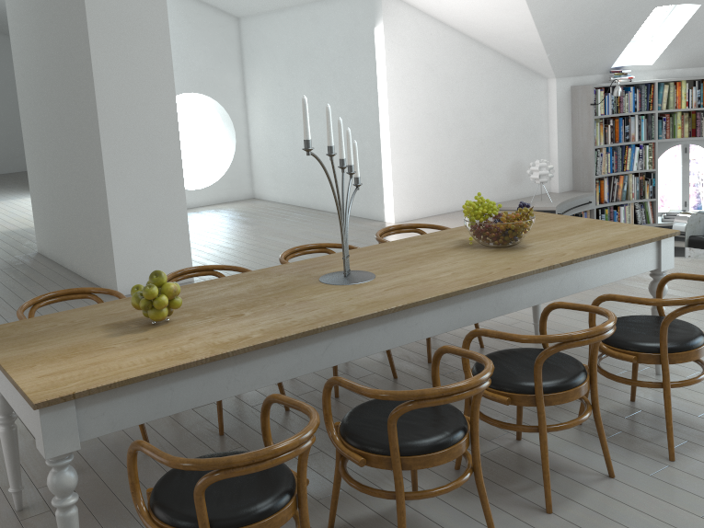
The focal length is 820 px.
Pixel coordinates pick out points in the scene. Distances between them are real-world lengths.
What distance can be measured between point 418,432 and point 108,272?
4.77 meters

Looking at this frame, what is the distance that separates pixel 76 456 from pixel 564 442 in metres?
2.31

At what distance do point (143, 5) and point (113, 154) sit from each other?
4.16 ft

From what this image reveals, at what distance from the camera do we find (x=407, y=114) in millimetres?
9229

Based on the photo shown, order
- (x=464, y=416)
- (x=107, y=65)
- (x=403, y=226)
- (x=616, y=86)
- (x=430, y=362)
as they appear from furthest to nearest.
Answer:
(x=616, y=86)
(x=107, y=65)
(x=403, y=226)
(x=430, y=362)
(x=464, y=416)

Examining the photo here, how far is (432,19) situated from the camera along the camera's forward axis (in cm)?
924

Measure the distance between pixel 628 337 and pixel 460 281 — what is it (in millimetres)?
795

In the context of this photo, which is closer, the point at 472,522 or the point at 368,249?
the point at 472,522

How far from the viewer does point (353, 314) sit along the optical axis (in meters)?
3.25

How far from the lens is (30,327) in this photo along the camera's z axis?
3329 mm

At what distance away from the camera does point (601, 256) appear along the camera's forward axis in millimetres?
4037

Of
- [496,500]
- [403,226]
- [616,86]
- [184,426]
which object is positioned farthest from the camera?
[616,86]

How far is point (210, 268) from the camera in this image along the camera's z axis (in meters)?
4.57

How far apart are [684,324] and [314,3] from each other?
23.6 ft

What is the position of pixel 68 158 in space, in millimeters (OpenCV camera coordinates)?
(-2634, -976, 7424)

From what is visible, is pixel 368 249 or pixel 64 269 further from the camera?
pixel 64 269

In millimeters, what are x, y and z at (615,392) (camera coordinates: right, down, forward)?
(1370, 665, 4380)

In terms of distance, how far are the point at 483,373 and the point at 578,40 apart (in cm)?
770

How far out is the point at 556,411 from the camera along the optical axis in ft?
13.7

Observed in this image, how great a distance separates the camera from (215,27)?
1125cm

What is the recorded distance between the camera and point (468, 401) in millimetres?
3557

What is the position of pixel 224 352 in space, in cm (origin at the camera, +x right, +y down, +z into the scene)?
(-45, 31, 290)

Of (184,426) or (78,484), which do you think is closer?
(78,484)
